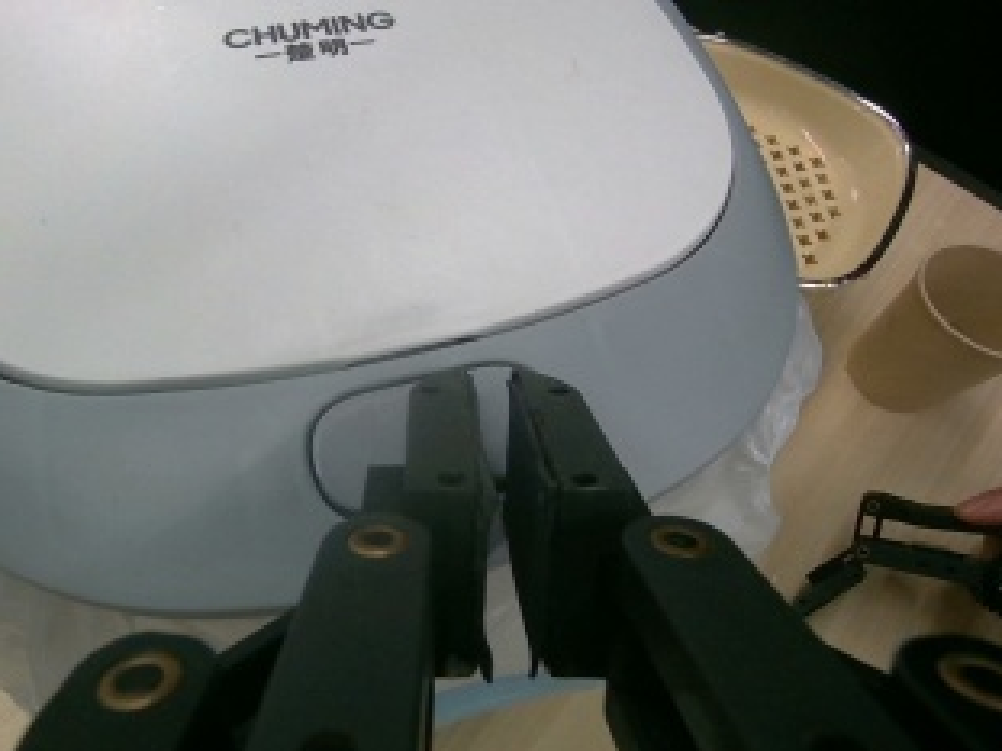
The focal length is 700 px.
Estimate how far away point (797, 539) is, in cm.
37.2
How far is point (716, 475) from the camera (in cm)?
13.8
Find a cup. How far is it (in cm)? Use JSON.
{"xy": [916, 340], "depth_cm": 36.5}
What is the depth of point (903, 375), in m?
0.386
